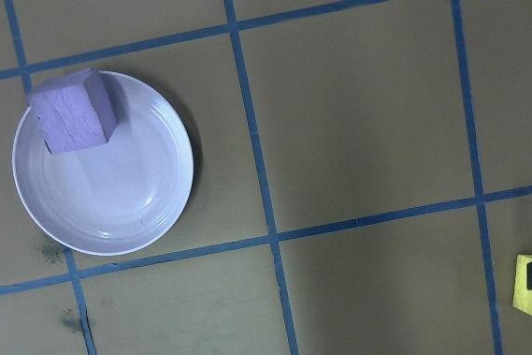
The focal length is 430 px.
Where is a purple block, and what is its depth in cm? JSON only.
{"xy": [72, 107], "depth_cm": 41.8}
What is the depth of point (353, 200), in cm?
49.7
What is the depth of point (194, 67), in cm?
48.3
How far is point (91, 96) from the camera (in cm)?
42.1
